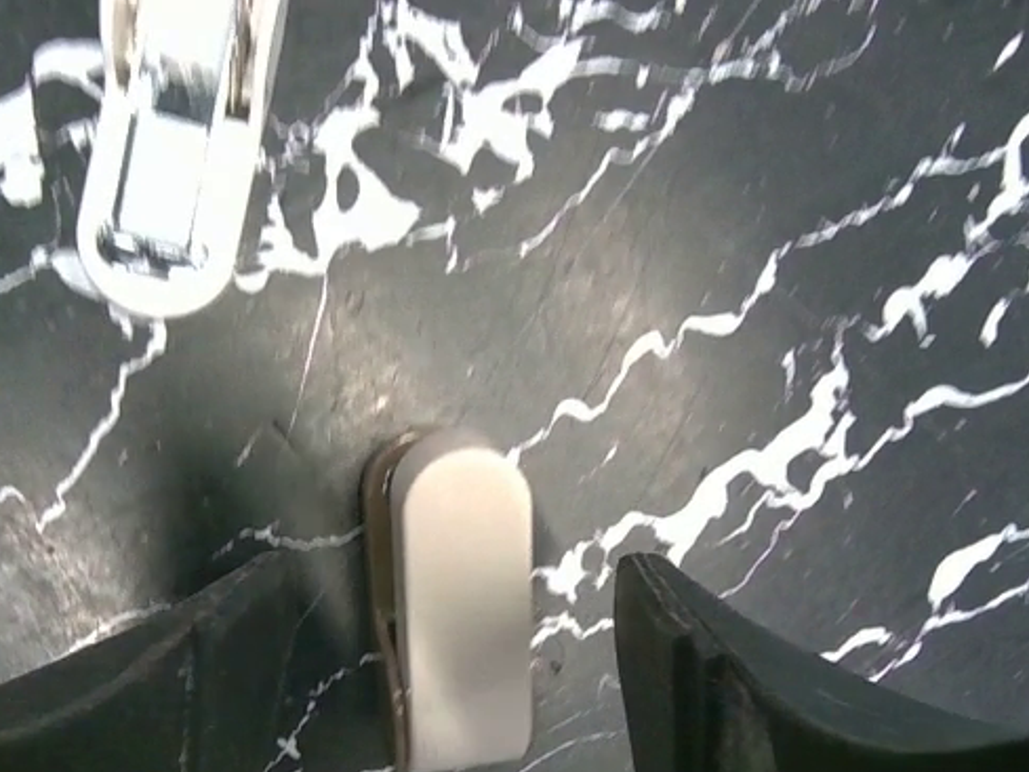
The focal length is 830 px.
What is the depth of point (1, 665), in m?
0.154
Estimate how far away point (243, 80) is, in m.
0.144
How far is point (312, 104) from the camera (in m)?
0.165
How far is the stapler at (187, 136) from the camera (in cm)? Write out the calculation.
True size ≈ 2.8 cm
Endpoints: (97, 128), (260, 144)
Apparent size = √((260 - 97)² + (144 - 128)²) = 164 px
Depth = focal length · true size / apparent size = 830 · 2.8 / 164 = 14.2 cm
